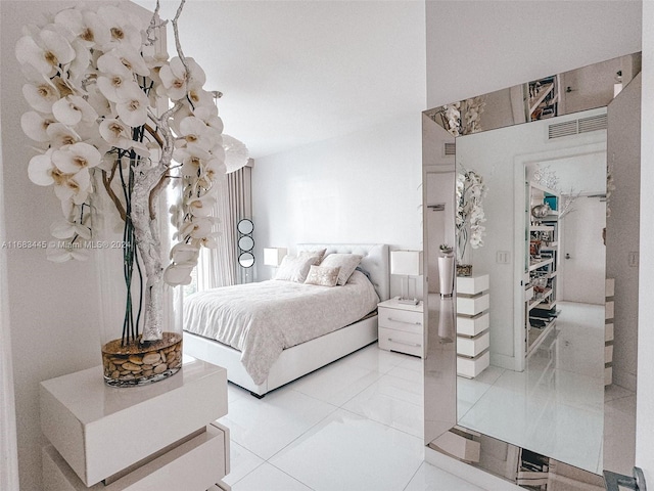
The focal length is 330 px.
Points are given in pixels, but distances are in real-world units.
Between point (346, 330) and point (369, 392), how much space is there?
806 millimetres

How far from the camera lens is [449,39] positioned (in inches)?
67.6

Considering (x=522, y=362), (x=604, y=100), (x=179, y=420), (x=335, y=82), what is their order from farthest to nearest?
(x=335, y=82), (x=522, y=362), (x=604, y=100), (x=179, y=420)

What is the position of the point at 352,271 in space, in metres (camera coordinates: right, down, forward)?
(0.31, 0.32, 4.04)

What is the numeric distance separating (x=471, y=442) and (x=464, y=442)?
0.12 ft

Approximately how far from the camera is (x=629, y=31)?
125cm

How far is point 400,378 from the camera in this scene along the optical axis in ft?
9.69

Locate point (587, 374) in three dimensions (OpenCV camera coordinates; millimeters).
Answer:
(1071, 532, 1359)

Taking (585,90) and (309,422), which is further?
(309,422)

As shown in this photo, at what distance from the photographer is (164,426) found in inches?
30.8

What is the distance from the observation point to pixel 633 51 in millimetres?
1238

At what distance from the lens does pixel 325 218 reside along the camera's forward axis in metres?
4.91

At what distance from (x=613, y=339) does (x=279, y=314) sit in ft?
7.14

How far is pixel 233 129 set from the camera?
4.26 m

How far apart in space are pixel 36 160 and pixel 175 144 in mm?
253

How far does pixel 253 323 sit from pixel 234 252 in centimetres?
327

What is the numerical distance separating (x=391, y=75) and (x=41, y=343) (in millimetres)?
2979

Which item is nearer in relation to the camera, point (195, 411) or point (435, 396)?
point (195, 411)

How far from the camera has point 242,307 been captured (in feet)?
9.34

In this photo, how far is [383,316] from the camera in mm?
3684

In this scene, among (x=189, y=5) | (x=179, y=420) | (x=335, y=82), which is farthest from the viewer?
(x=335, y=82)

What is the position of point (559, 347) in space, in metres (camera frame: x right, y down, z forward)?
(1.02, 0.45, 1.45)

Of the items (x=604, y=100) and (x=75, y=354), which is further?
(x=604, y=100)
